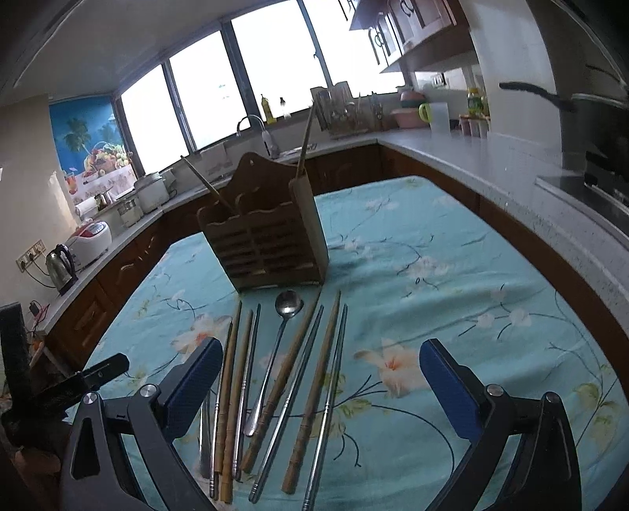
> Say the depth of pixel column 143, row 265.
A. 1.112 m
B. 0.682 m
A
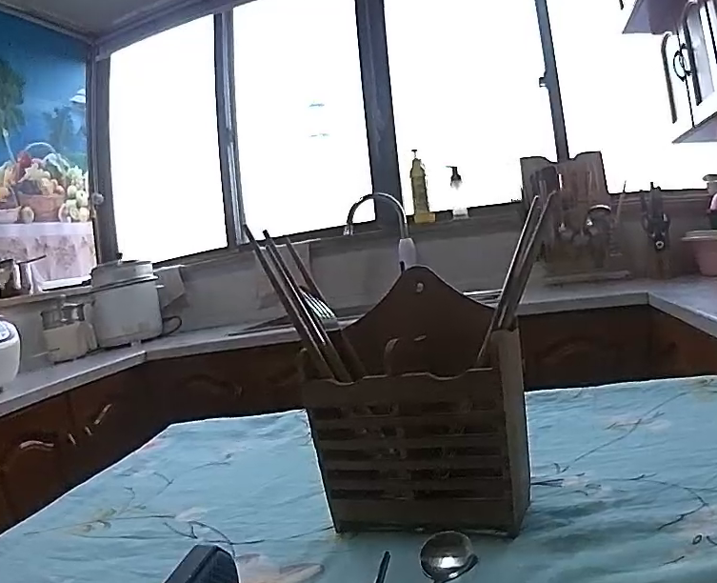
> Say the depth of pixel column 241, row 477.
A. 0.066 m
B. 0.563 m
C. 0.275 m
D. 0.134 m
B
